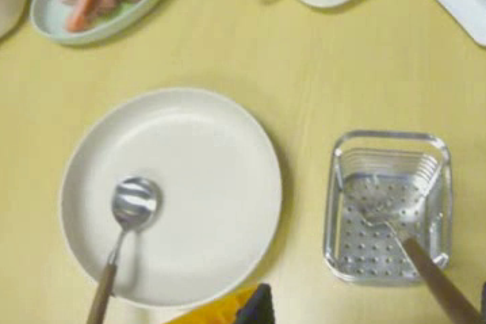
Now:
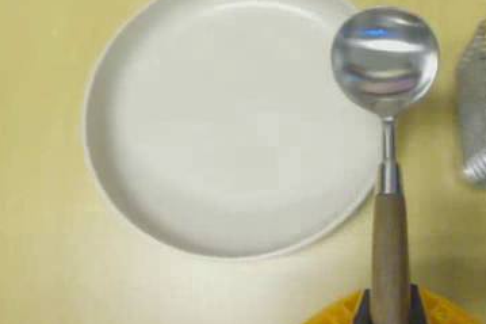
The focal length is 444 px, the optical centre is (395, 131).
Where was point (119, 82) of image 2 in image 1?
[91, 168]
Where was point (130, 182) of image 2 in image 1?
[91, 245]
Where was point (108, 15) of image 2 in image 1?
[90, 110]
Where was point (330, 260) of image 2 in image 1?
hidden
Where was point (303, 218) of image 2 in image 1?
[204, 290]
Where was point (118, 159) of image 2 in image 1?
[84, 227]
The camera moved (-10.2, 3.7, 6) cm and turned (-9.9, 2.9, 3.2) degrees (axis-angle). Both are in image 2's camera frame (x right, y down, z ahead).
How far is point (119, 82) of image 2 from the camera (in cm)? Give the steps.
Match in image 1: (91, 168)
Lens distortion: too large to triangulate
Depth ≈ 26.5 cm
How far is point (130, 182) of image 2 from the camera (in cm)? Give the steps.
Match in image 1: (91, 245)
Lens distortion: too large to triangulate
Depth ≈ 24.8 cm
